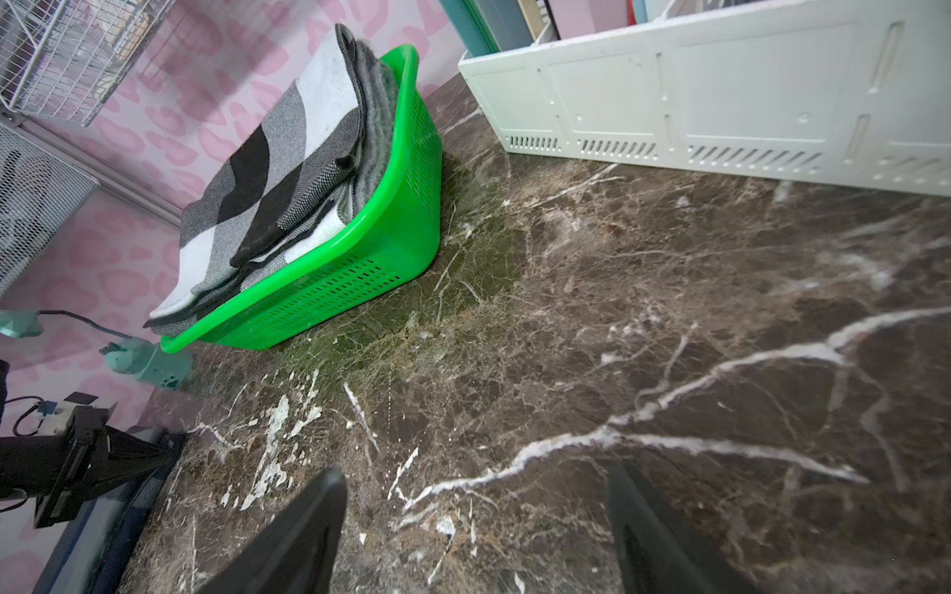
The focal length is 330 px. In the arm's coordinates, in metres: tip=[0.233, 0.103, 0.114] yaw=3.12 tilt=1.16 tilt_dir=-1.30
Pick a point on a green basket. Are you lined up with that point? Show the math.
Green basket: at (381, 252)
Spot straight below the gripper: (588, 516)
Gap right in the image ~ -0.117 m
Gap up in the image ~ 0.173 m
Image right, in the arm's axes = (cos(yaw), sin(yaw)) = (cos(3.12), sin(3.12)) = (-1.000, 0.022)
Image up, in the arm's axes = (-sin(yaw), cos(yaw)) = (-0.022, -1.000)
Move = gap right * image right + gap up * image up = -0.117 * (-1.000, 0.022) + 0.173 * (-0.022, -1.000) = (0.113, -0.176) m
New position = tip + move = (0.233, 0.103) + (0.113, -0.176) = (0.346, -0.073) m
Length of the move = sqrt(0.113**2 + (-0.176)**2) = 0.209 m
Lined up (within 0.02 m)? 0.209 >= 0.02, so no
